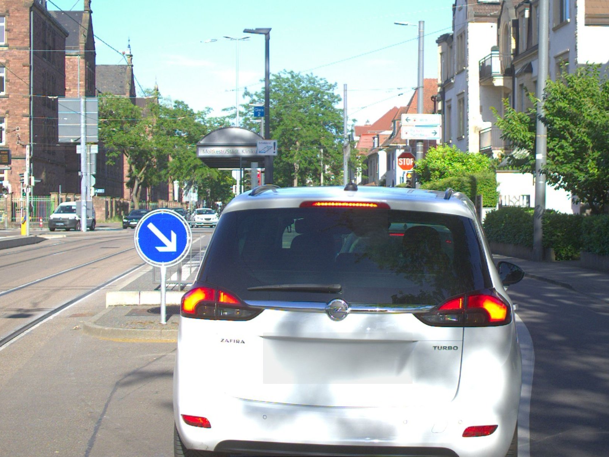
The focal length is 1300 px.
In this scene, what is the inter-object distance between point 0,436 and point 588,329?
995 centimetres

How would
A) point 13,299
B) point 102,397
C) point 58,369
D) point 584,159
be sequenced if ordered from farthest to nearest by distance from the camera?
point 584,159
point 13,299
point 58,369
point 102,397

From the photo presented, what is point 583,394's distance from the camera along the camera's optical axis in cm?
1111

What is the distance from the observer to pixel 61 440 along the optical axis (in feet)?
27.9

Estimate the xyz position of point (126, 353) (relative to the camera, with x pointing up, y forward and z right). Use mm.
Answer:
(-1259, 13273, -1803)

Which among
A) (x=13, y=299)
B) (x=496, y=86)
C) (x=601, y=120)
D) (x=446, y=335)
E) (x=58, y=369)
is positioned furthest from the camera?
(x=496, y=86)

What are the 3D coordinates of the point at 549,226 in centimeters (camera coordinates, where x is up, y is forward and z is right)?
(4, 3442, 648)

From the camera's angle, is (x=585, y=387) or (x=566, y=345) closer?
(x=585, y=387)

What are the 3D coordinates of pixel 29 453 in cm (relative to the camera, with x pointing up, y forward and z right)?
(-138, 806, -169)

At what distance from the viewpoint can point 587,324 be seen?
17.4 metres

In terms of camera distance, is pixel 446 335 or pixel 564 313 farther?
pixel 564 313

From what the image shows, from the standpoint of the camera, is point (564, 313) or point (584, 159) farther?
point (584, 159)

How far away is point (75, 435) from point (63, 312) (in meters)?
9.87

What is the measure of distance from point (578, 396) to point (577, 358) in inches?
109

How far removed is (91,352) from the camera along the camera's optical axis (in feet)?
44.0

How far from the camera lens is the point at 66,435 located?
28.8 feet

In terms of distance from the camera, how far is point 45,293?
2243cm

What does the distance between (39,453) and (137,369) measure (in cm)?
405

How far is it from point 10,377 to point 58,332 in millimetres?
3831

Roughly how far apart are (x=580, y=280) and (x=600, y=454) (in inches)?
728

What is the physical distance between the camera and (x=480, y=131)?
219 ft

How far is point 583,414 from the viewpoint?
10056 millimetres

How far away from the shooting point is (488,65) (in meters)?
66.6
